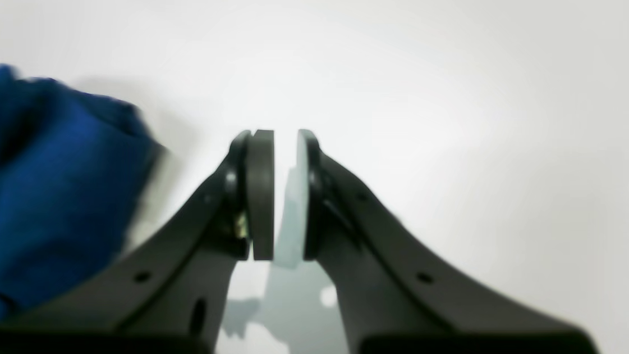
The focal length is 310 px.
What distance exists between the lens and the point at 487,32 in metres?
0.170

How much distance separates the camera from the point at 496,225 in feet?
0.551

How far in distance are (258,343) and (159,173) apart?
138 millimetres

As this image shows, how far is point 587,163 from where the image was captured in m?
0.159

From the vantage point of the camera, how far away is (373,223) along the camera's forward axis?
0.244 ft

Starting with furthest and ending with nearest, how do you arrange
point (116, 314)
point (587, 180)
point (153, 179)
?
point (153, 179) > point (587, 180) > point (116, 314)

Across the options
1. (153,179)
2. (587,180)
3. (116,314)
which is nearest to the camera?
(116,314)

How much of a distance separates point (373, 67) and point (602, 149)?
0.402 ft

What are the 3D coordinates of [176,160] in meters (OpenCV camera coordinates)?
(-0.102, -0.012, 0.221)

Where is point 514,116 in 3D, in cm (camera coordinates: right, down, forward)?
(10.5, -3.2, 16.6)

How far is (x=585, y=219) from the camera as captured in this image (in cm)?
15.9

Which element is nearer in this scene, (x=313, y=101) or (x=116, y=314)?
(x=116, y=314)

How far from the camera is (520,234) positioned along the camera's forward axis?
165mm

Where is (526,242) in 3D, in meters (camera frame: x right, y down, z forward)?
(0.109, 0.034, 0.165)

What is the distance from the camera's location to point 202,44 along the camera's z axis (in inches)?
8.52

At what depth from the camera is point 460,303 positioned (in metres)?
0.052

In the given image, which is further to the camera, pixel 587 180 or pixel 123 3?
pixel 123 3

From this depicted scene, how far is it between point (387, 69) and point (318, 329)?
162 mm

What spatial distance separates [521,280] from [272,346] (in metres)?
0.148

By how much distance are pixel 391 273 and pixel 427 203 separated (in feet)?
0.422

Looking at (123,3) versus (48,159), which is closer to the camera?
(48,159)

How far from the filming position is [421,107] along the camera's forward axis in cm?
17.8

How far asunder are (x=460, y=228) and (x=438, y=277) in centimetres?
12.8
